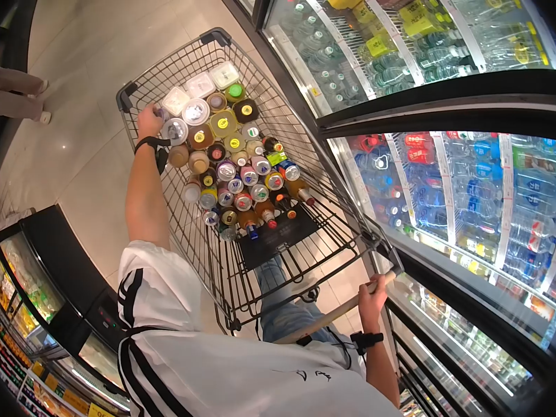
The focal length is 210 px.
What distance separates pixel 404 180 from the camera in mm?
818

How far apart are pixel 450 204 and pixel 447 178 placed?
106mm

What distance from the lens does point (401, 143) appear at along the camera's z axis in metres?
0.780

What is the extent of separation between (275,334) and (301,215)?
39.4 centimetres

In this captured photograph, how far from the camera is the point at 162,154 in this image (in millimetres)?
442

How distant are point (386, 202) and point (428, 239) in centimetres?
31.0

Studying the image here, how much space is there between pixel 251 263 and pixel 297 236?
164 mm

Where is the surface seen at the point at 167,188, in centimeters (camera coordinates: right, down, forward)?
(-31.5, -5.6, 55.3)

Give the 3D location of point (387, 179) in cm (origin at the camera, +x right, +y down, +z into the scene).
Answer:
(51.9, -13.4, 91.3)

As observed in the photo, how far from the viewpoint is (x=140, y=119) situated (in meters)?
0.427

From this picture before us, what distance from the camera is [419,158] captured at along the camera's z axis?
68.9 centimetres

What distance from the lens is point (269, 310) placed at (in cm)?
51.3

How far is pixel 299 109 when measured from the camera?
0.964 meters

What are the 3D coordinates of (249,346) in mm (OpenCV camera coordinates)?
(-36, 182, 236)

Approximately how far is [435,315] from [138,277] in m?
1.640

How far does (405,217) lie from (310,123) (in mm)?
715

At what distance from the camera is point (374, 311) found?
445mm

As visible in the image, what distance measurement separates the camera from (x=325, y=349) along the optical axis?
1.419 feet
